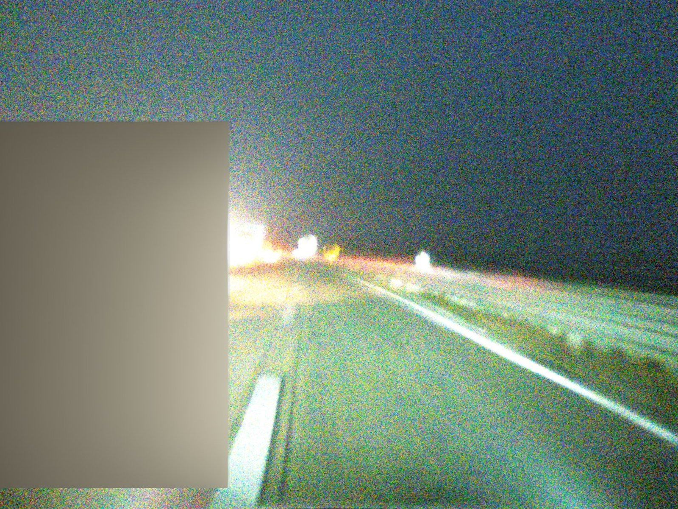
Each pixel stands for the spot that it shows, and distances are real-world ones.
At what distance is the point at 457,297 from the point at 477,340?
795cm

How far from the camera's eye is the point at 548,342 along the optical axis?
10990mm

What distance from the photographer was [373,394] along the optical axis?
732 cm

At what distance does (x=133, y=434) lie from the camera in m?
5.66

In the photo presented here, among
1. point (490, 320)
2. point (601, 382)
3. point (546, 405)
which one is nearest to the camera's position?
point (546, 405)

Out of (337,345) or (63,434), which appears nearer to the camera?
(63,434)

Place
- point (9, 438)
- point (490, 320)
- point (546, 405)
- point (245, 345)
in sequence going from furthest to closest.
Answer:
point (490, 320) > point (245, 345) > point (546, 405) > point (9, 438)

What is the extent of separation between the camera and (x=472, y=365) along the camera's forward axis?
9534 millimetres

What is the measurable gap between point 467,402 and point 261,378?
248 cm

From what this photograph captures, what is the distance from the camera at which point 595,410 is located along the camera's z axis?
6.82 m

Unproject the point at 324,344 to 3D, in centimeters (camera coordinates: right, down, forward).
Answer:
(-24, 140, 1119)

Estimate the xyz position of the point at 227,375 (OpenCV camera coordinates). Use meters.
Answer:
(-1.37, 1.41, 8.38)

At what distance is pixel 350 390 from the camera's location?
24.9ft

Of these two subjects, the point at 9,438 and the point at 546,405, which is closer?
the point at 9,438

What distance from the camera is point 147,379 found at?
7.96 metres

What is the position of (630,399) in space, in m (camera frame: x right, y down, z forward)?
(3.02, 1.43, 7.16)

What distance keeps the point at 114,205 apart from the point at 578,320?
728 cm

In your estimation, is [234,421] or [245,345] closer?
[234,421]

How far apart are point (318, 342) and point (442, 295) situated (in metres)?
10.7

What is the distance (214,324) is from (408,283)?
1661 centimetres

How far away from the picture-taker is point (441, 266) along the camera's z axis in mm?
24786

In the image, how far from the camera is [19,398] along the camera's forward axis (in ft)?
22.9

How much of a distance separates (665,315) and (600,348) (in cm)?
190
